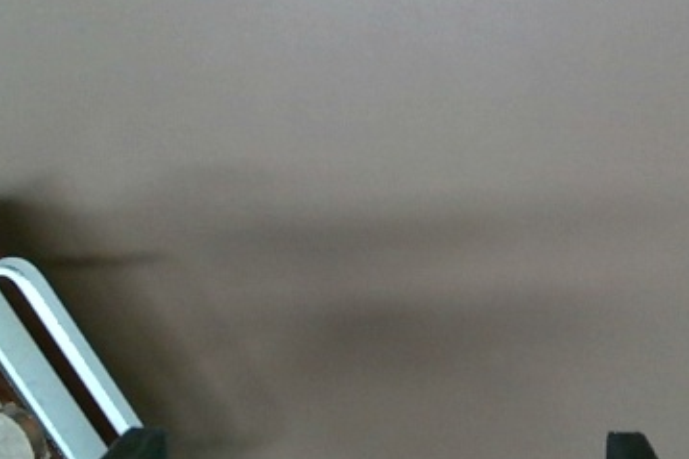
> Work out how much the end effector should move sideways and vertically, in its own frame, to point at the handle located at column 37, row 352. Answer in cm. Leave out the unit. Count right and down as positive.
(-21.5, 9.6)
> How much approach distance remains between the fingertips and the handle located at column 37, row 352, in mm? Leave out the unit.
250
